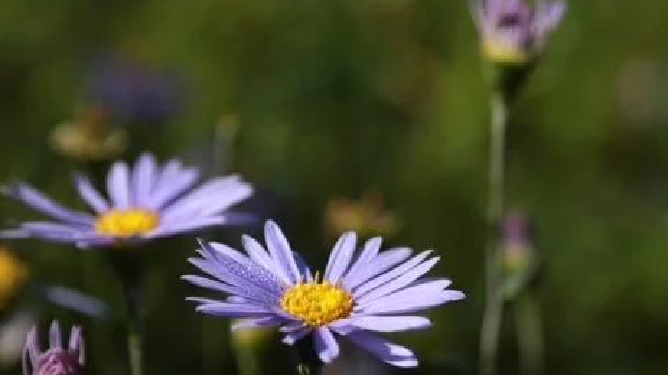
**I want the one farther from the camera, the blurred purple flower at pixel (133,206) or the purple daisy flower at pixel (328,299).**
The blurred purple flower.

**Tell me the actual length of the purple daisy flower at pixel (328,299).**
3.5 centimetres.

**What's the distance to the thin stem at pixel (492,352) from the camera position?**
28.0 centimetres.

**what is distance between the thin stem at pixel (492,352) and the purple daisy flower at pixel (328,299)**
4.5 centimetres.

